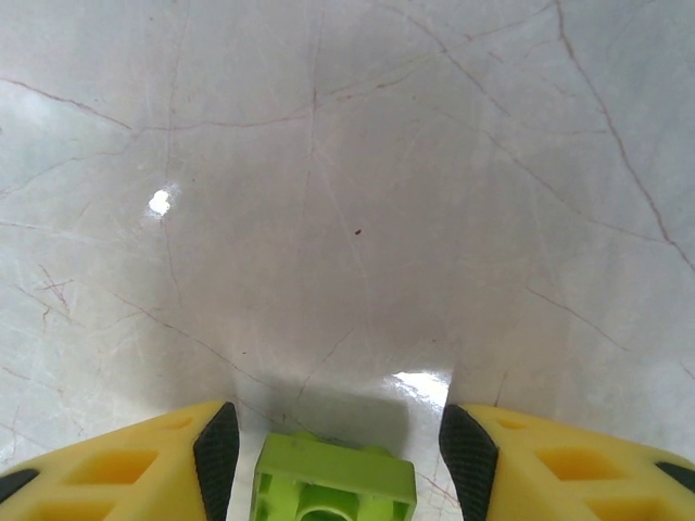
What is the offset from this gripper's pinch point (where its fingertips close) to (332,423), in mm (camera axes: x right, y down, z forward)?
(-3, 0, 1)

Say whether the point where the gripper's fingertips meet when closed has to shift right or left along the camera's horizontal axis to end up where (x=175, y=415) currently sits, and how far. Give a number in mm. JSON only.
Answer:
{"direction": "left", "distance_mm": 32}

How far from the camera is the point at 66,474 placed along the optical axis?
0.201 ft

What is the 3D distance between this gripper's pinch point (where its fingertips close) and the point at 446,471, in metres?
0.03

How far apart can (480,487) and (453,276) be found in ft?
0.13

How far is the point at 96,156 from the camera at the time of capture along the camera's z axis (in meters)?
0.08

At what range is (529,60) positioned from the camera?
0.212 ft

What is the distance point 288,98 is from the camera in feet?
0.23

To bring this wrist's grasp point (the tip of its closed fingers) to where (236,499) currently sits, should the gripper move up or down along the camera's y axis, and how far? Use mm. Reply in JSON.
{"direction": "down", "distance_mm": 24}

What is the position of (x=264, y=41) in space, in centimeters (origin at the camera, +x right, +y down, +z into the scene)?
(-1.2, -3.5, 6.7)

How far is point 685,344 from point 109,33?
11.6 cm

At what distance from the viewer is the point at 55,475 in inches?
2.39

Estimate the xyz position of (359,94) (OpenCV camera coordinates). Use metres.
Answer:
(0.003, -0.027, 0.069)

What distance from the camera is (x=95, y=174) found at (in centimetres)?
7.8

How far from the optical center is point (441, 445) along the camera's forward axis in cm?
9.3

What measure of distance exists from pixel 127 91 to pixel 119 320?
46 millimetres

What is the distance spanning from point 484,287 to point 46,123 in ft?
0.28

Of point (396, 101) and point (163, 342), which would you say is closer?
point (396, 101)

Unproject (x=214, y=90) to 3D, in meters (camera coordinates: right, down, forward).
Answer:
(-0.021, -0.029, 0.071)

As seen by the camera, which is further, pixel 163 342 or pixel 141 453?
pixel 163 342

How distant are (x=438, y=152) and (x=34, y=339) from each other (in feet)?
0.31

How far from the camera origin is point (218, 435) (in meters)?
0.08

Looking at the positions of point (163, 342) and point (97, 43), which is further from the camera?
point (163, 342)

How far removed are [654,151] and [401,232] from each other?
42 mm

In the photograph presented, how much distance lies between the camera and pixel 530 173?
0.231 ft
